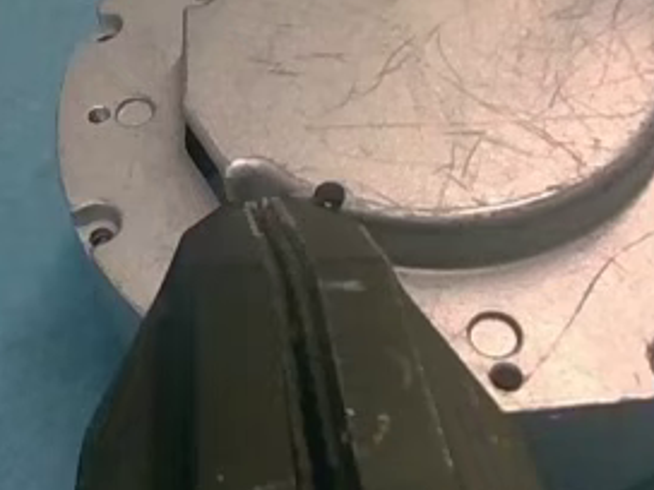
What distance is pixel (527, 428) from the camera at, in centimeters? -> 10 centimeters
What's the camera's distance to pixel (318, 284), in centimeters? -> 8 centimeters
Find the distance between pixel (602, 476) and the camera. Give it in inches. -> 5 inches
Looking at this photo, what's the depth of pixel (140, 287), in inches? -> 4 inches
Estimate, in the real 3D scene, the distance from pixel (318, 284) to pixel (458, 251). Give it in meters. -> 0.03 meters
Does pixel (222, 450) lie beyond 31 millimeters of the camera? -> yes
